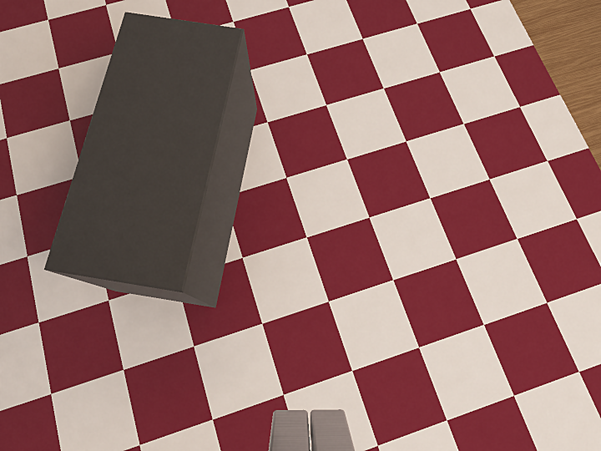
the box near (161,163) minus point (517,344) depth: -5 centimetres
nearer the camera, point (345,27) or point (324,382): point (324,382)
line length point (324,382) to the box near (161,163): 14 centimetres
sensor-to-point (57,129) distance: 27 centimetres
